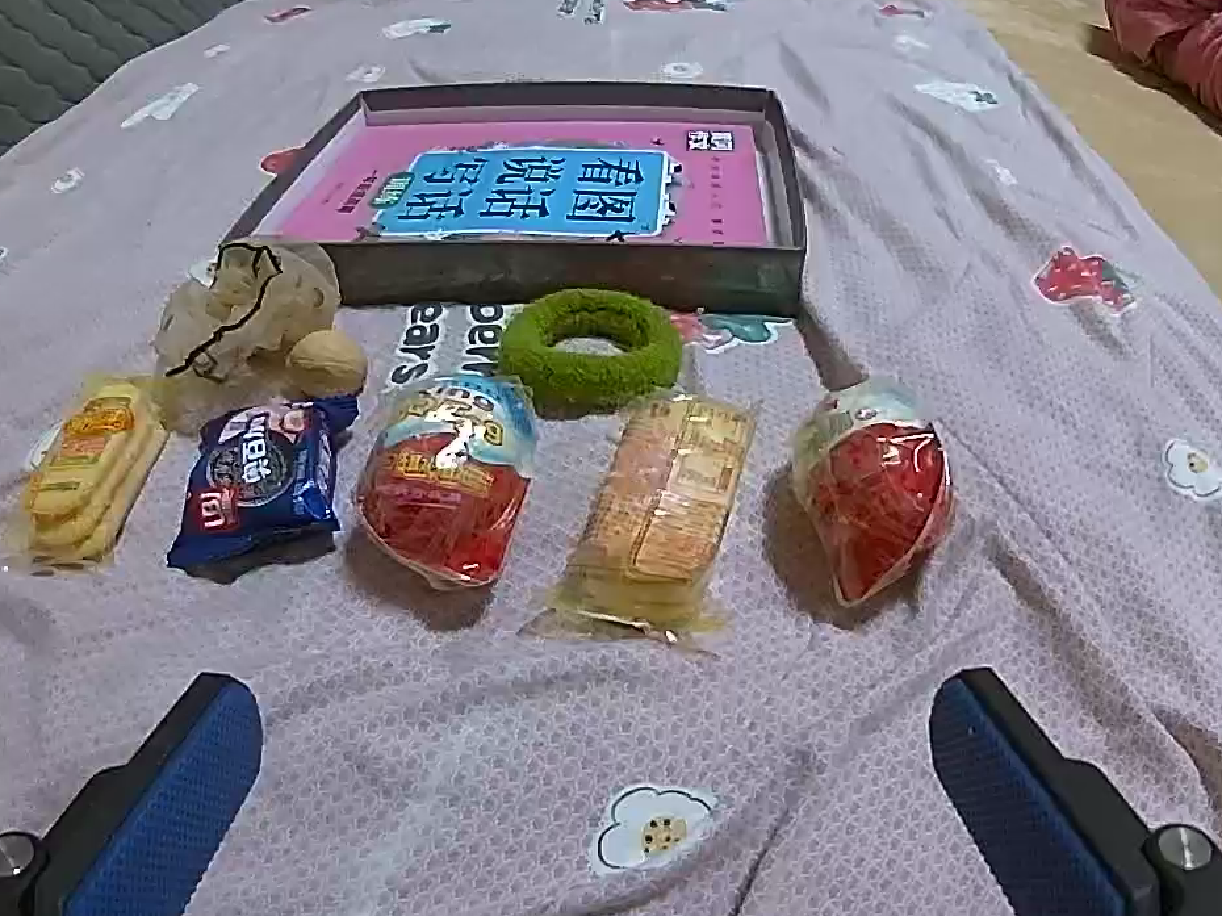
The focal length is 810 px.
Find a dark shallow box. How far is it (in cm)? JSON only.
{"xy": [597, 279], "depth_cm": 38.4}
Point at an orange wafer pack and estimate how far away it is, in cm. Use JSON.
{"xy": [665, 515], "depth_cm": 24.1}
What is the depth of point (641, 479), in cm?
25.1
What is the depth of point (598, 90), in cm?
53.9
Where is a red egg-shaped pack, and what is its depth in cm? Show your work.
Position in the image: (448, 489)
Endpoints: (414, 572), (481, 375)
Apparent size = sqrt((481 - 414)^2 + (572 - 375)^2) = 208 px
True size: about 6.6 cm
Depth = focal length * true size / apparent size = 810 * 6.6 / 208 = 25.7 cm
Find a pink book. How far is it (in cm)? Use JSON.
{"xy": [538, 191], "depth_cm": 47.4}
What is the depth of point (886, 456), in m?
0.23
